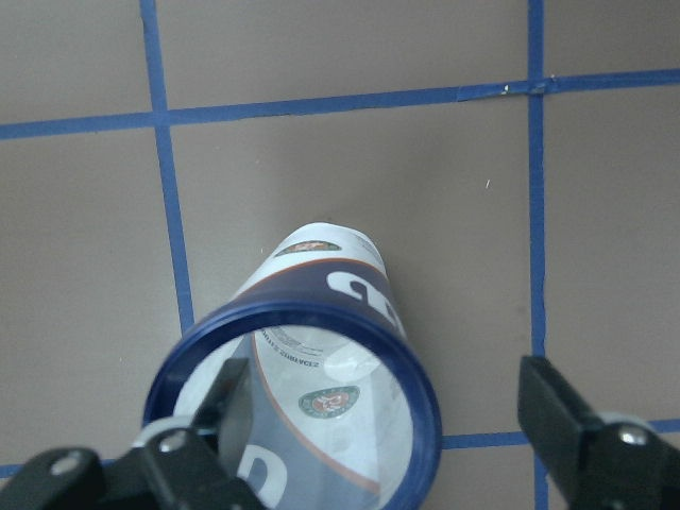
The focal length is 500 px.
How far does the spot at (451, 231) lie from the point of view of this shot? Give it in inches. 13.0 inches
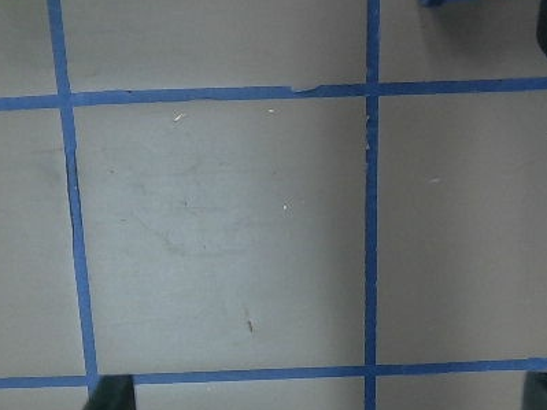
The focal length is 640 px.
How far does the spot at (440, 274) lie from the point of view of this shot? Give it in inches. 20.8 inches
